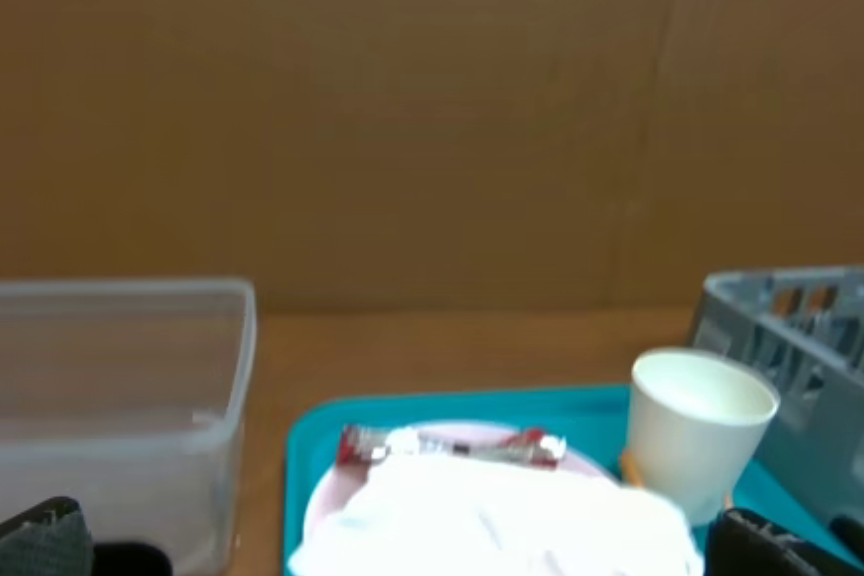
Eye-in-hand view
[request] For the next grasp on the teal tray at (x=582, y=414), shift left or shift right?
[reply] It's right for the teal tray.
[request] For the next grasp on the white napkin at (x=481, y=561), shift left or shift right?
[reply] It's right for the white napkin.
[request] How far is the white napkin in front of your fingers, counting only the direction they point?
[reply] I'd say 15.5 cm.
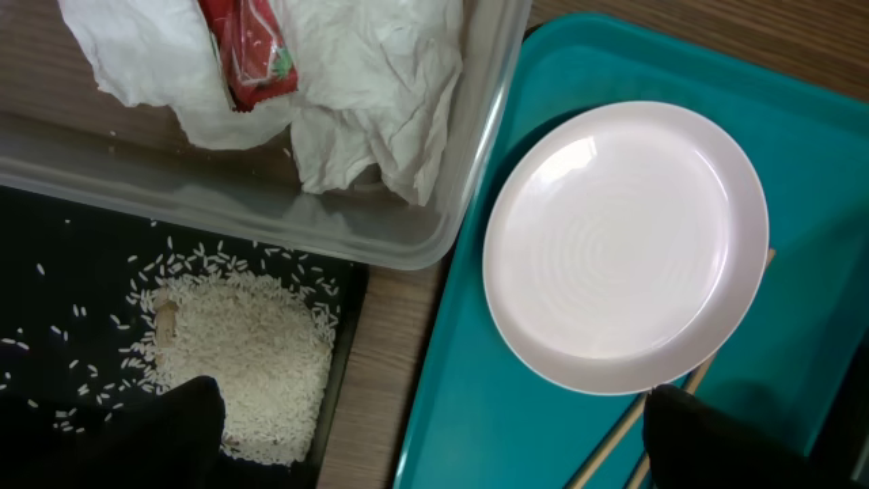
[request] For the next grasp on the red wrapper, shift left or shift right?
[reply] It's left for the red wrapper.
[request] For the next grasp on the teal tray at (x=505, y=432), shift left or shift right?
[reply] It's right for the teal tray.
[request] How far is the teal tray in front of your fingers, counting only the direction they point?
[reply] I'd say 15.2 cm.
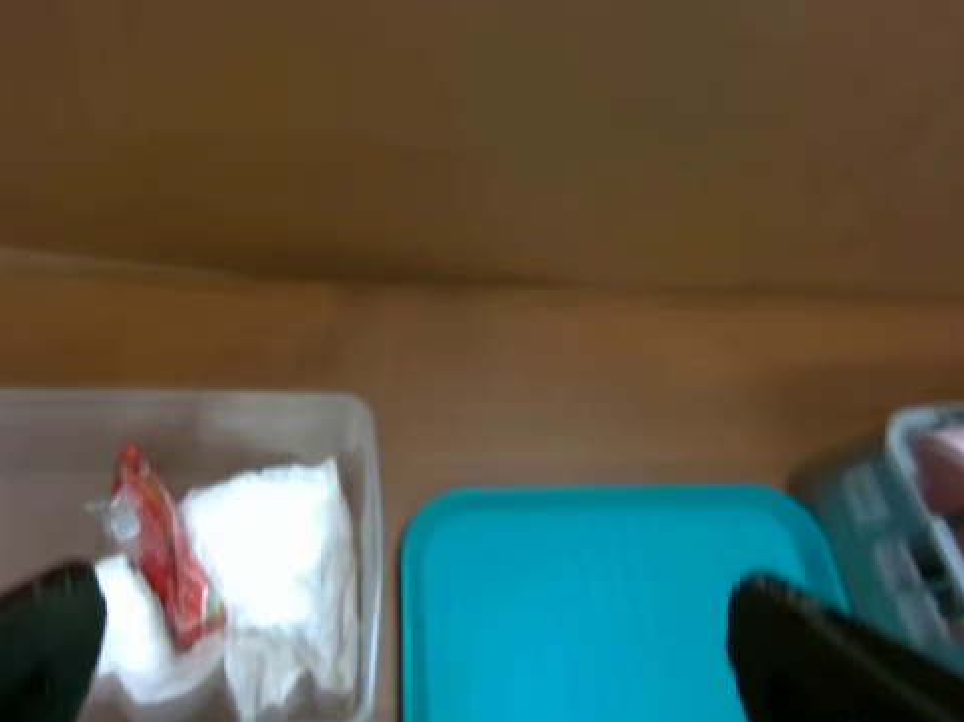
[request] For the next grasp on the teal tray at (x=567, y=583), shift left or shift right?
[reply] It's right for the teal tray.
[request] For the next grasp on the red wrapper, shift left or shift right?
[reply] It's left for the red wrapper.
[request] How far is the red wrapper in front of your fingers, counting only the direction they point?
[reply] I'd say 26.0 cm.
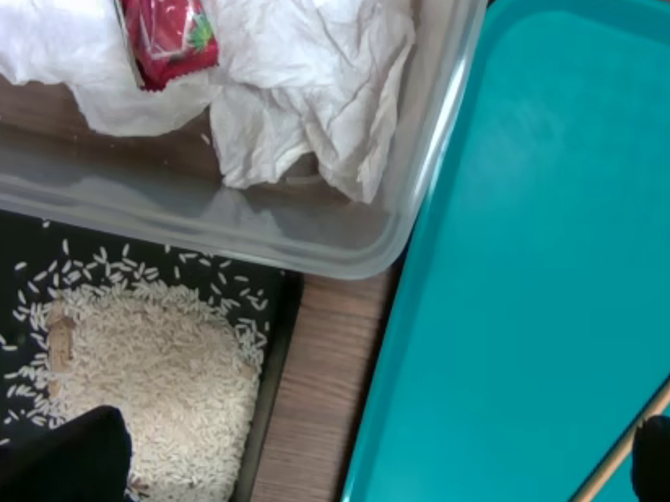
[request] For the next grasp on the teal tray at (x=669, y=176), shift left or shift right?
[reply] It's right for the teal tray.
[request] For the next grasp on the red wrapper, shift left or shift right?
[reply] It's left for the red wrapper.
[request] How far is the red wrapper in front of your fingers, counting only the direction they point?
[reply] I'd say 16.3 cm.
